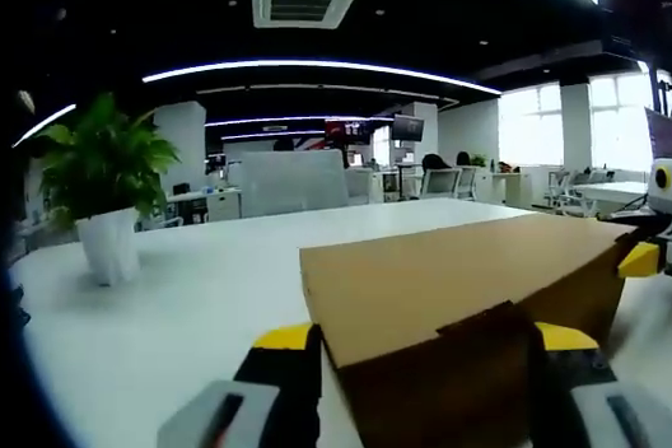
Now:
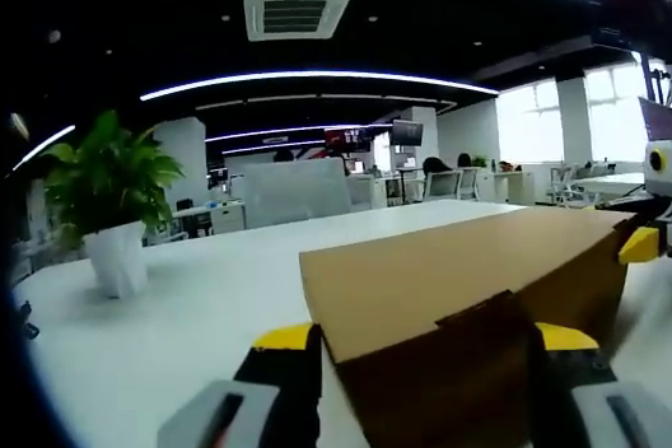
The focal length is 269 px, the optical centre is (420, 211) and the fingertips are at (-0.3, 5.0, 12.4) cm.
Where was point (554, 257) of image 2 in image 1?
[554, 268]
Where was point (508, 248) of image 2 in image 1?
[508, 256]
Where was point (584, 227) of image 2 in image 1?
[585, 238]
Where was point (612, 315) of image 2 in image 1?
[608, 326]
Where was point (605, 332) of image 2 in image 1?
[602, 338]
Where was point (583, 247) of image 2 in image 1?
[584, 260]
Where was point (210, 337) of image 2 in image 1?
[205, 331]
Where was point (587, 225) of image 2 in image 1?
[588, 236]
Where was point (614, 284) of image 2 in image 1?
[611, 297]
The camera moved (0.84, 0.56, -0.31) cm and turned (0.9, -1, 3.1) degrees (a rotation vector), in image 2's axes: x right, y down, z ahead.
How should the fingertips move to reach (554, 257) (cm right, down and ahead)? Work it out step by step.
In image 1: (554, 268)
Lens distortion: too large to triangulate
Estimated depth ≈ 14.7 cm
Right of the camera ≈ 8.1 cm
Down from the camera ≈ 2.8 cm
Offset = (right, down, depth) − fingertips = (8.1, 2.8, 14.7) − (-0.3, 5.0, 12.4) = (8.4, -2.2, 2.3) cm
Between the fingers? no
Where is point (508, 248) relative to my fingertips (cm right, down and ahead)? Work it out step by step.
In image 1: (508, 256)
Lens distortion: small
Without the rotation = (508, 256) rotated by (-0.9, 1, -3.1) degrees = (516, 256)
Disparity in x = 516 − 508 = 8 px, too small to triangulate
Estimated depth ≈ 17.1 cm
Right of the camera ≈ 5.9 cm
Down from the camera ≈ 2.5 cm
Offset = (right, down, depth) − fingertips = (5.9, 2.5, 17.1) − (-0.3, 5.0, 12.4) = (6.2, -2.5, 4.7) cm
Between the fingers? no
